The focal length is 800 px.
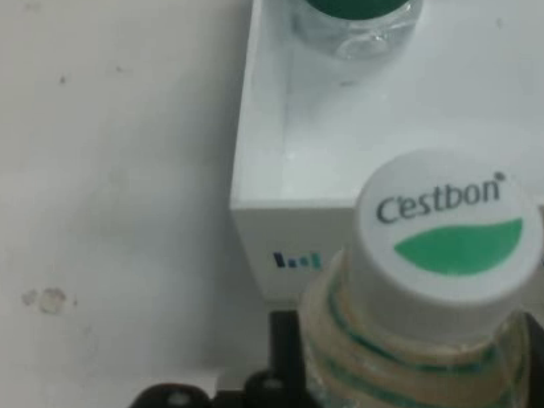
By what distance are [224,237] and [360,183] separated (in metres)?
0.067

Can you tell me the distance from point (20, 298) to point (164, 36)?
0.518 feet

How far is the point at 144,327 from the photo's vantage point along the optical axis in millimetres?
347

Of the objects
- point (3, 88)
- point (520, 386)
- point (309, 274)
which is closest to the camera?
point (520, 386)

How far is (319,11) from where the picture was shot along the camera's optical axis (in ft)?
1.204

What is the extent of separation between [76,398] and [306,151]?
15.0cm

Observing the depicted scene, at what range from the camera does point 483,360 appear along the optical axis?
148mm

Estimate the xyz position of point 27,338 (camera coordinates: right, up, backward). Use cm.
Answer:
(-10.8, -5.9, -35.4)

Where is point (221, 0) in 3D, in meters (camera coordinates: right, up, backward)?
(-0.027, 0.110, -0.434)

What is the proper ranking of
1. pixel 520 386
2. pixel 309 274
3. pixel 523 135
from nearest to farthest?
pixel 520 386 → pixel 309 274 → pixel 523 135

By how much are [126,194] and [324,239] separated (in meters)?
0.129

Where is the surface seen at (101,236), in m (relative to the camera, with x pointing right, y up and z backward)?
(-0.080, -0.015, -0.374)

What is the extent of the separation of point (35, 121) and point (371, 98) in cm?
17.2

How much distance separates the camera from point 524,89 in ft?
1.233

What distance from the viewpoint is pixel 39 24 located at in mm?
447

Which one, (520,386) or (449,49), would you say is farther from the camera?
(449,49)

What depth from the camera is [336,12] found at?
0.363 meters

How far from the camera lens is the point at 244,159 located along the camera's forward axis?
0.290 metres

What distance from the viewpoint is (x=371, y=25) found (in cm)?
37.2

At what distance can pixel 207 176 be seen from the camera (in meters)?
0.381

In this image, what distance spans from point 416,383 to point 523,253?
0.032m

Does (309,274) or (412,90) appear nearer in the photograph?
(309,274)

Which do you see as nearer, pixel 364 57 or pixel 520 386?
pixel 520 386
